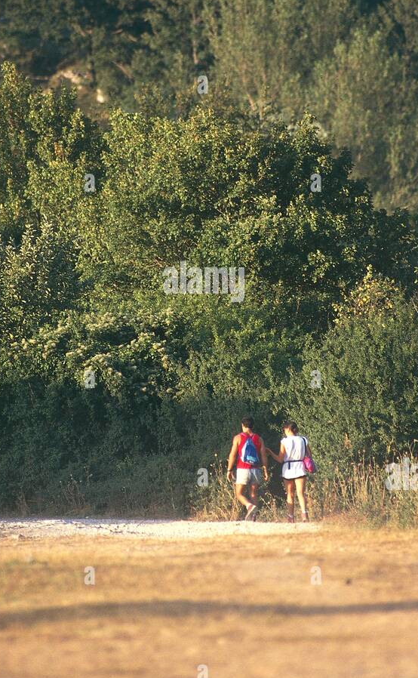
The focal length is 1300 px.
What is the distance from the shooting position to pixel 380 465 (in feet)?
75.3

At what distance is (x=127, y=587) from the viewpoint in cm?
1230

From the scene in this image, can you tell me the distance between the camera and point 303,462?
20.9 meters

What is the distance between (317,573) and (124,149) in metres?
24.5

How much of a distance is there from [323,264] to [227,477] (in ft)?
30.6

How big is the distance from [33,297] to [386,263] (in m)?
11.2

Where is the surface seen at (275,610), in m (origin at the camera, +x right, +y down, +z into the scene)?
(0.57, 2.30, 11.10)

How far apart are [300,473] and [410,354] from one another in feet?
12.0

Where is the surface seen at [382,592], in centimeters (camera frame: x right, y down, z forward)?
(156, 228, 1181)

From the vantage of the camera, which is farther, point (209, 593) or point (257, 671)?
point (209, 593)

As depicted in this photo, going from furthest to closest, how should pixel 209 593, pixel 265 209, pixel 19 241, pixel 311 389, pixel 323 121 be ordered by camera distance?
pixel 323 121
pixel 19 241
pixel 265 209
pixel 311 389
pixel 209 593

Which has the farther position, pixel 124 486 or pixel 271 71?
pixel 271 71

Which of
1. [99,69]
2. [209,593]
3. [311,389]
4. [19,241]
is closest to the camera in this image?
[209,593]

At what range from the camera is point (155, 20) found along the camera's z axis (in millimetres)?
67533

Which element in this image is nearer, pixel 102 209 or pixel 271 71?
pixel 102 209

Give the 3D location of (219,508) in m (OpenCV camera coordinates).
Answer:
(0.18, 2.96, 22.88)

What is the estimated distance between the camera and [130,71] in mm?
66887

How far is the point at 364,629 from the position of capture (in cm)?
1049

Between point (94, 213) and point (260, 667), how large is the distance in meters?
25.6

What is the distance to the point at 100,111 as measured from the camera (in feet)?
217

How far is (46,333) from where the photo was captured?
26161 millimetres

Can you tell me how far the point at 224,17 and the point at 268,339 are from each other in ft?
131

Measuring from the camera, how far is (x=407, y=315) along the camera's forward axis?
947 inches
